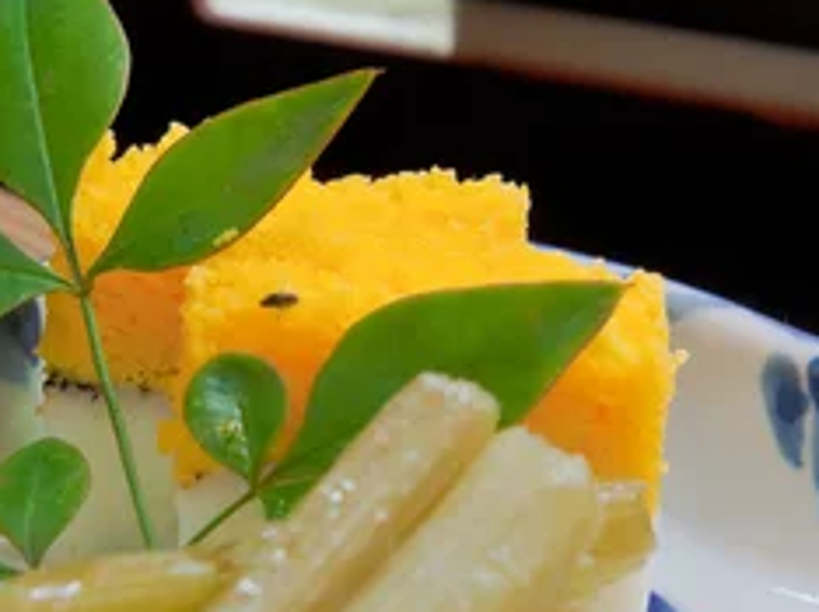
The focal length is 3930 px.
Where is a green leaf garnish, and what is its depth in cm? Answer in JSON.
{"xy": [446, 347], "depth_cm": 30.6}
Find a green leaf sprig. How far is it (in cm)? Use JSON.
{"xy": [169, 222], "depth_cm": 32.5}
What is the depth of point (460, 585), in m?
0.281
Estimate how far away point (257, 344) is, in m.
0.324
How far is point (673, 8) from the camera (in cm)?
47.4
